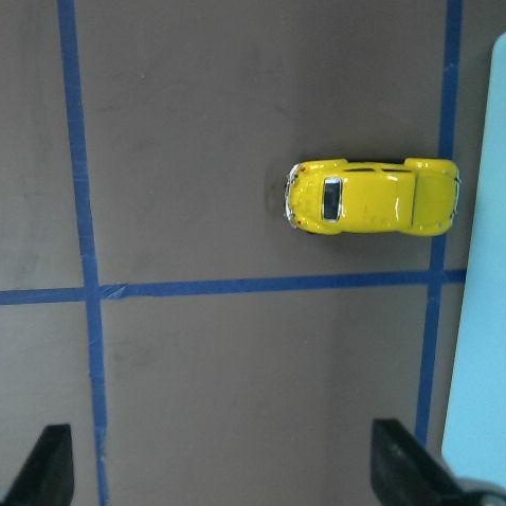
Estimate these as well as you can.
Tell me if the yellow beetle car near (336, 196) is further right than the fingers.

Yes

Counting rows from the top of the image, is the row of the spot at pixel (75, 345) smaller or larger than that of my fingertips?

Smaller

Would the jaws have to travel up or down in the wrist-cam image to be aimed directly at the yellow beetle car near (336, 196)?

Up

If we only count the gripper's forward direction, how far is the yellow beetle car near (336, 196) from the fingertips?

Roughly 0.141 metres

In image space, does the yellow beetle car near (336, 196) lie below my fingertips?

No

